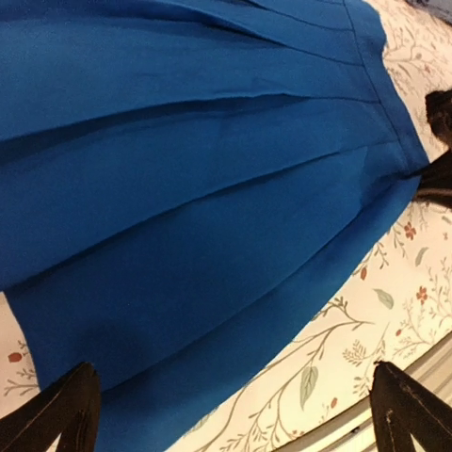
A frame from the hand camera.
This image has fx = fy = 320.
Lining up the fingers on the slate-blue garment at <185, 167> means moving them three centimetres to the left and four centimetres up.
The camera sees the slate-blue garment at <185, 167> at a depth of eighteen centimetres.
